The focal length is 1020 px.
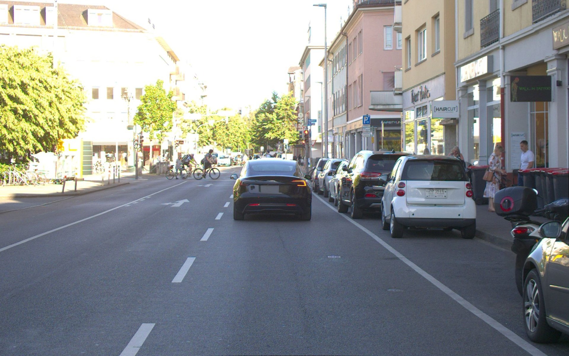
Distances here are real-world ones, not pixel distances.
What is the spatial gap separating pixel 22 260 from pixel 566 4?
44.7ft

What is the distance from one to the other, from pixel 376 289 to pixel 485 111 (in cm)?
2348

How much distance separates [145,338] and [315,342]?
1406 millimetres

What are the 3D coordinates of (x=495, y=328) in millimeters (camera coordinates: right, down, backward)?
(1910, 1378, -9129)

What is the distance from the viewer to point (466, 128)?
34.7m

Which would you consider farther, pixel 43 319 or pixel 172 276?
pixel 172 276

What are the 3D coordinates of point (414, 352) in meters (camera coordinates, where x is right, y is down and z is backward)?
(1.03, 1.38, -7.94)

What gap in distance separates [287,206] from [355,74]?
187 ft

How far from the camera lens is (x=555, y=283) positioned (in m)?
7.99

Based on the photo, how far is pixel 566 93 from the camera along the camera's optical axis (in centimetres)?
2305

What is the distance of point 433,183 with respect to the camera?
1883 centimetres

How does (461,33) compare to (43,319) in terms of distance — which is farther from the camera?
(461,33)

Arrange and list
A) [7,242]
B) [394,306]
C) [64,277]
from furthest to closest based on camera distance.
[7,242] → [64,277] → [394,306]

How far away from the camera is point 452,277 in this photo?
1316 centimetres

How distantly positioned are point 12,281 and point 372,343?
5.58 meters

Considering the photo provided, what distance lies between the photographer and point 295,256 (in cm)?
1545

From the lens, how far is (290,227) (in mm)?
21392

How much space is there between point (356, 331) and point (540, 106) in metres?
20.2

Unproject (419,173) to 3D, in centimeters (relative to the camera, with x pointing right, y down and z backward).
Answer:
(256, -2, -1899)

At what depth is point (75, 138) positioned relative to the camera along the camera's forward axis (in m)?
59.9

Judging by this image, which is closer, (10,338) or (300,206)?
(10,338)

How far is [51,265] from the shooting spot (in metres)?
14.0

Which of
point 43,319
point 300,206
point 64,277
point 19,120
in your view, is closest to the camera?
point 43,319
